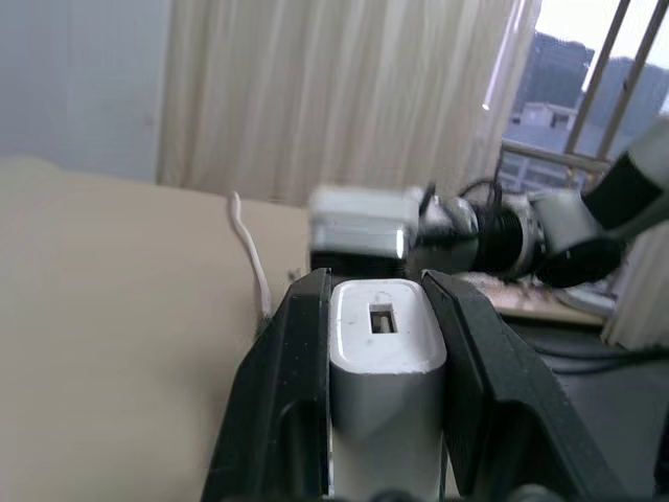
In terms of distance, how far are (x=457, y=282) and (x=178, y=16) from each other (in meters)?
1.411

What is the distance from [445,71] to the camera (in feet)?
3.697

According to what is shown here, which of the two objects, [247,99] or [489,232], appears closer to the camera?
[489,232]

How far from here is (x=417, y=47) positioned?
111.0 cm

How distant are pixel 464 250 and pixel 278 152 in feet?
3.492

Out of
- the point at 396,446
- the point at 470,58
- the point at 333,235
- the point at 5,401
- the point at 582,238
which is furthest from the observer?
the point at 470,58

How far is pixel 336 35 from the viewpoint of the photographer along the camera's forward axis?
3.666ft

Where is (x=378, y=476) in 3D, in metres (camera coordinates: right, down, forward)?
(0.008, 0.043, 0.079)

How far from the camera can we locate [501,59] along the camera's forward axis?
122.2 centimetres

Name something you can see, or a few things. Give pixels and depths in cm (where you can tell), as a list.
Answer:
- barred window (596,73)
- cream curtain (315,94): 118.8 cm

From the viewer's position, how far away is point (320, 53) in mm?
1144

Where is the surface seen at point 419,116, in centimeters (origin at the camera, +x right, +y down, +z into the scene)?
(23.9, -38.7, 117.1)

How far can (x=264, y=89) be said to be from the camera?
3.983ft

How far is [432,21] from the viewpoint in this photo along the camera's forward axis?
1.087 m

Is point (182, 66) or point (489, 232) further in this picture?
point (182, 66)

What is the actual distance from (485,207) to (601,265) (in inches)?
3.56

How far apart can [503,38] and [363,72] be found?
390 millimetres

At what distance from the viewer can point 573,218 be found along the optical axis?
29.7cm
